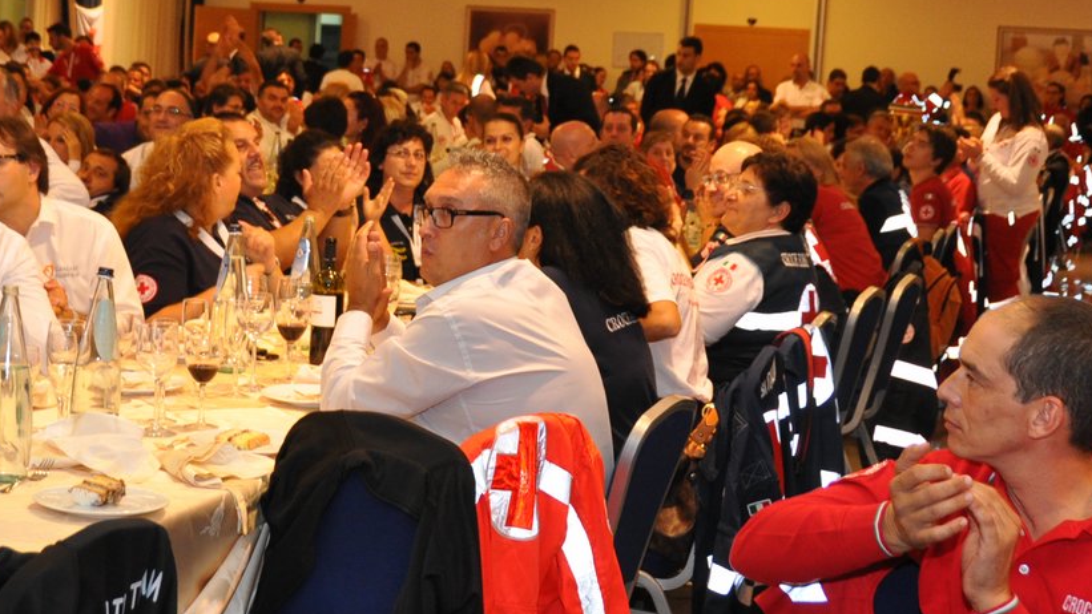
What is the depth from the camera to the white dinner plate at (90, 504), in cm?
305.1
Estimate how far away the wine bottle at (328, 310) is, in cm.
485.2
